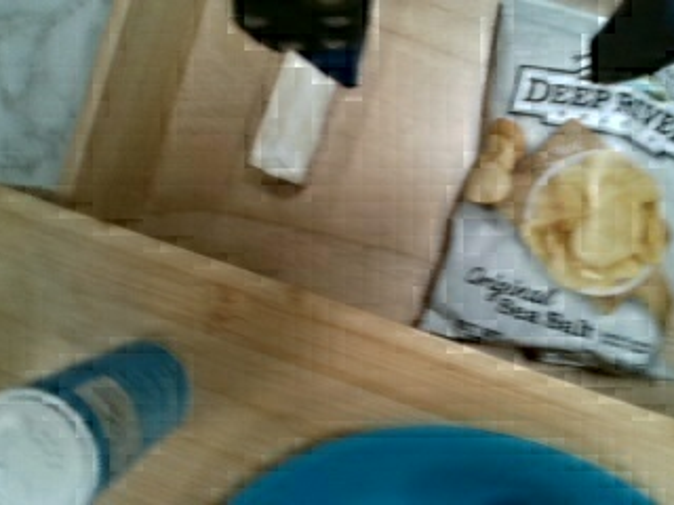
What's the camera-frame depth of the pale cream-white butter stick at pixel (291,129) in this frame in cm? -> 34.0 cm
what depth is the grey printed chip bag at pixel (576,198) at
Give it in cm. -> 31.5 cm
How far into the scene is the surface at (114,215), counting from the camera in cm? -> 34.7 cm
